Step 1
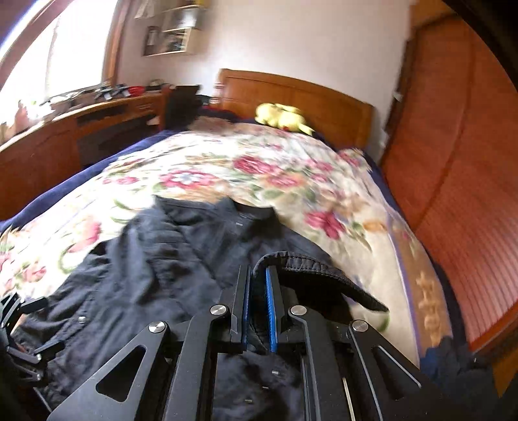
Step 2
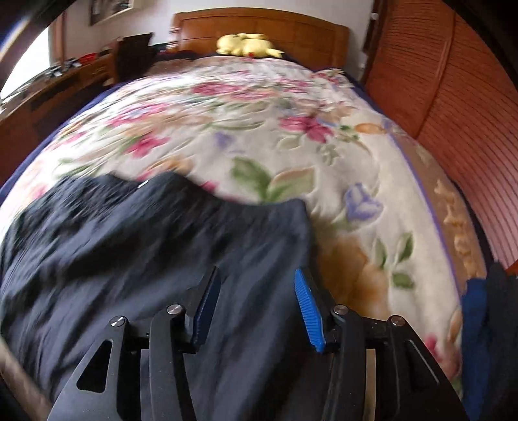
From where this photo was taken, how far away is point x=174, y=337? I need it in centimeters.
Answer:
Around 6.2cm
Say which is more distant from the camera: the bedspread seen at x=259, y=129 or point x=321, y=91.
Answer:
Point x=321, y=91
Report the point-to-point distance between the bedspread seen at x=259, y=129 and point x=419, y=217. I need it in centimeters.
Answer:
Around 38.1cm
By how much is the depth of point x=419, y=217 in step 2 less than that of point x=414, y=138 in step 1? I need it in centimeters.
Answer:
58.0cm
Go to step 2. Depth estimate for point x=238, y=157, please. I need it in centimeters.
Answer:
Around 36.1cm
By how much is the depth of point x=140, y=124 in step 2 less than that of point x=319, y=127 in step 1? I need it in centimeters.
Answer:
105.9cm
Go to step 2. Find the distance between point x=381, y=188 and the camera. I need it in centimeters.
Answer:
Around 34.1cm
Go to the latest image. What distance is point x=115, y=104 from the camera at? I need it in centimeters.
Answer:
Around 57.4cm
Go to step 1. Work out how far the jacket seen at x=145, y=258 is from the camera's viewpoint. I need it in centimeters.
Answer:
Around 35.8cm
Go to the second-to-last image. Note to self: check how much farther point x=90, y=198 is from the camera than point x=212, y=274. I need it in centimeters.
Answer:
Around 12.1cm
